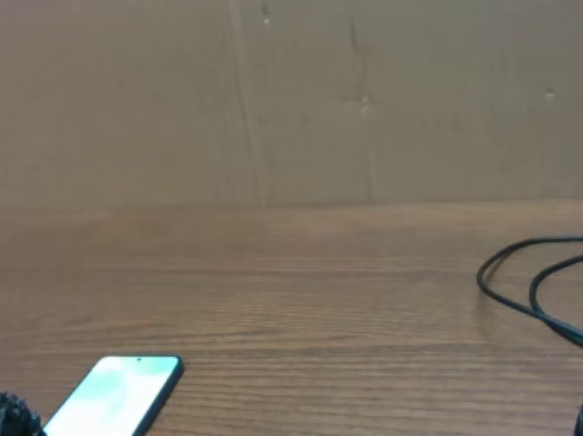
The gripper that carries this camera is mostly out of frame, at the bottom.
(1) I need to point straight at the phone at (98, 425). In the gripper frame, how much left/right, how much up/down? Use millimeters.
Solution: 145 left, 207 down
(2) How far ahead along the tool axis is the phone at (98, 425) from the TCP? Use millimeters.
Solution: 208
